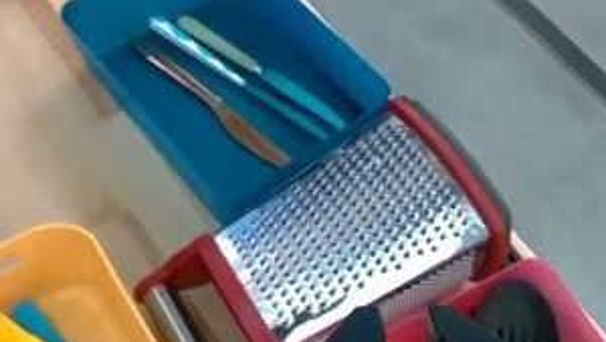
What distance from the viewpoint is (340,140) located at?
20.07 inches

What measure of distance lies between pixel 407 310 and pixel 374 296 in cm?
4.1

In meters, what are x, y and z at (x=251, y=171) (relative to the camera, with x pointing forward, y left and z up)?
(0.598, 0.045, -0.001)

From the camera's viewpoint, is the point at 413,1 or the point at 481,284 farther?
the point at 413,1

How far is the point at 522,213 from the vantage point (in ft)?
5.196

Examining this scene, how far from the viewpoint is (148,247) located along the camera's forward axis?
0.556 metres

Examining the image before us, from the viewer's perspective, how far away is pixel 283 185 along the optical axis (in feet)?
1.623

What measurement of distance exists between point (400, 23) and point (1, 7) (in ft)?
4.491

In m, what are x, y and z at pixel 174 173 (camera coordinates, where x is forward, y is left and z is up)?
(0.596, 0.112, -0.003)

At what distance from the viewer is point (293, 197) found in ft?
1.573

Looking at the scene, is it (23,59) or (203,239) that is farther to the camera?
(23,59)

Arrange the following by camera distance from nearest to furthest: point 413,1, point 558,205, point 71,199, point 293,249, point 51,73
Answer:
point 293,249 → point 71,199 → point 51,73 → point 558,205 → point 413,1

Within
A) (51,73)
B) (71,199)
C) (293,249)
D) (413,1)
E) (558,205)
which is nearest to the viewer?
(293,249)

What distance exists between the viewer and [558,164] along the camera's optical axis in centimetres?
166.6

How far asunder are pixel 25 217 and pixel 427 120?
34.2 cm

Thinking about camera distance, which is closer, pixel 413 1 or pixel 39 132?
pixel 39 132

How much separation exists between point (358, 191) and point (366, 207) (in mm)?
14

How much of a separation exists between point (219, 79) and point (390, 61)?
123.7 centimetres

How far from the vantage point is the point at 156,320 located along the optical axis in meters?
0.480

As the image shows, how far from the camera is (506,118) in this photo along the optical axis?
1.736 meters

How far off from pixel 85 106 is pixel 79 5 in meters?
0.089

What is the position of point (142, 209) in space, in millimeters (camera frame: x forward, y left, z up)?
(576, 136, -34)

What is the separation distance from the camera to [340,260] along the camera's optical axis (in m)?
0.453
